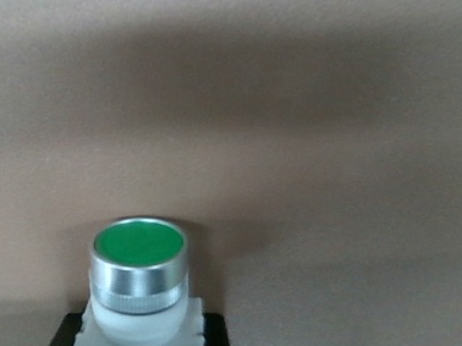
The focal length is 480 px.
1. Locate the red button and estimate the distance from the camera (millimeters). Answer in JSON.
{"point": null, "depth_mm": null}
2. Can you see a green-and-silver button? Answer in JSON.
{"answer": true}
